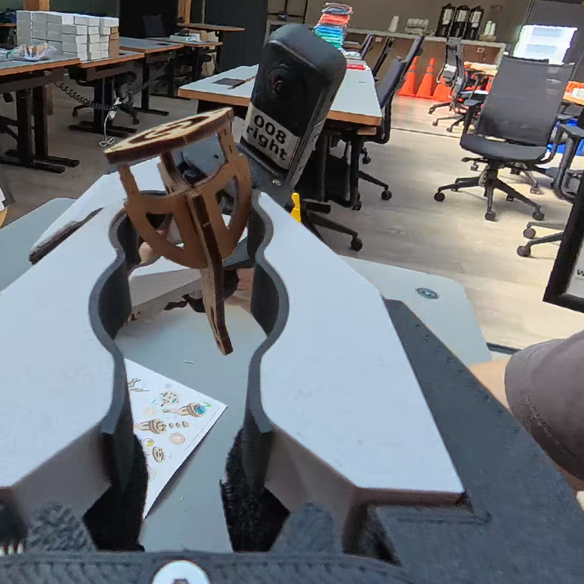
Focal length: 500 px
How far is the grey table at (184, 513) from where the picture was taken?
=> Estimated at 41.4 centimetres.
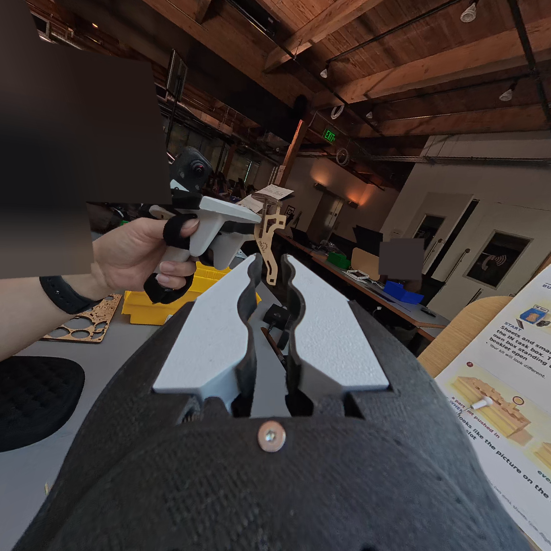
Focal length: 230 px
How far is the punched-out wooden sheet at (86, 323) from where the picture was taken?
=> Estimated at 44.3 centimetres.
